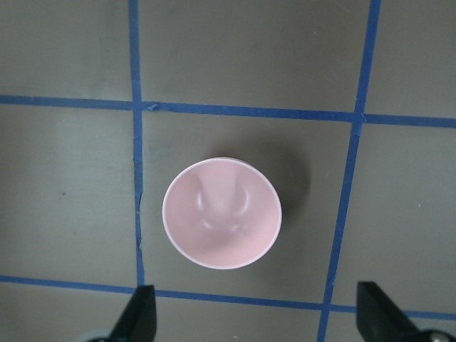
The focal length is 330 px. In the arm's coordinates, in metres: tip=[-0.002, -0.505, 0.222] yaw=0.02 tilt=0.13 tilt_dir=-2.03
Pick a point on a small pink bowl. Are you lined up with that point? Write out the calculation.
Small pink bowl: at (222, 210)
Spot straight below the gripper: (253, 186)
Error right in the image ≈ -0.036 m
Error up in the image ≈ -0.033 m
Image right, in the arm's axes = (cos(yaw), sin(yaw)) = (cos(0.02), sin(0.02)) = (1.000, 0.020)
Image up, in the arm's axes = (-sin(yaw), cos(yaw)) = (-0.020, 1.000)
Move = error right × image right + error up × image up = -0.036 × (1.000, 0.020) + (-0.033) × (-0.020, 1.000) = (-0.035, -0.034) m
Target = tip + move = (-0.002, -0.505) + (-0.035, -0.034) = (-0.037, -0.539) m
Length of the move = √((-0.035)² + (-0.034)²) = 0.049 m
Lined up (within 0.02 m)? 0.049 ≥ 0.02, so no
